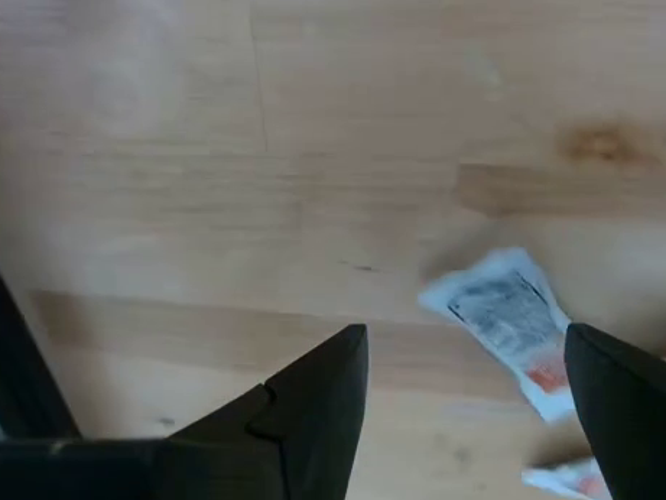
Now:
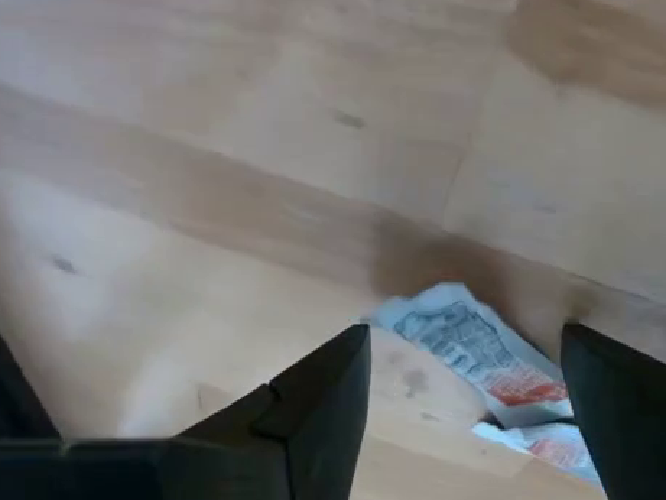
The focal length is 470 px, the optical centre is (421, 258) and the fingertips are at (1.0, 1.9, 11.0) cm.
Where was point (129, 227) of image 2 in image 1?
[209, 379]
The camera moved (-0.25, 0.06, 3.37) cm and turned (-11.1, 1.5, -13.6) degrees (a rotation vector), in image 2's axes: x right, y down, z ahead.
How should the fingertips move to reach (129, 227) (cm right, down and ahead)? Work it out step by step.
In image 1: (209, 379)
Lens distortion: small
Without the rotation = (209, 379) rotated by (11.1, -1.5, 13.6) degrees = (187, 233)
Disparity in x = 187 − 129 = 58 px
Pixels from centre = 187 − 421 = -234 px
Depth = (focal length × move right − pixels from centre × move ahead) / disparity = (470 × (-0.25) − (-234) × 3.37) / 58 = (-117.5 − (-788.58)) / 58 = 671.08 / 58 = 11.6 cm
Right of the camera = (x − centre x) × depth / focal length = (129 − 421) × 11.6 / 470 = -7.2 cm
Down from the camera = (y − centre y) × depth / focal length = (227 − 258) × 11.6 / 470 = -0.8 cm
From the fingertips = (right, down, depth) − fingertips = (-7.2, -0.8, 11.6) − (1.0, 1.9, 11.0) = (-8.2, -2.7, 0.6) cm
Would the fingertips close on that exact spot? no
